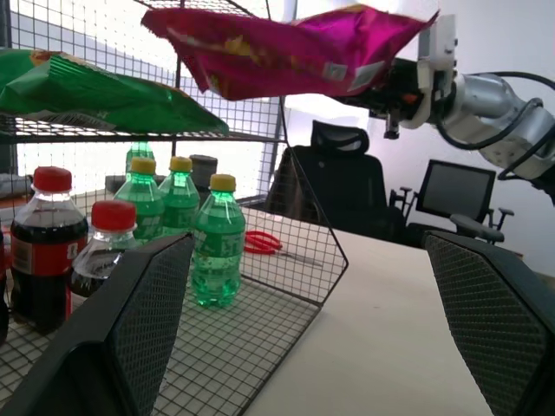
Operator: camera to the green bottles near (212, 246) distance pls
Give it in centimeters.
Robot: 37.8 cm
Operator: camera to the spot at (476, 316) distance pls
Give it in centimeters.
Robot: 7.6 cm
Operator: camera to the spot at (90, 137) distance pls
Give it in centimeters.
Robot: 20.1 cm
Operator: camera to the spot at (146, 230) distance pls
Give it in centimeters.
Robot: 39.1 cm
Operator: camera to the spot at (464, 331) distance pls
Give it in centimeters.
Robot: 8.2 cm
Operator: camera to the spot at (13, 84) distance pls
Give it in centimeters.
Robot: 15.4 cm
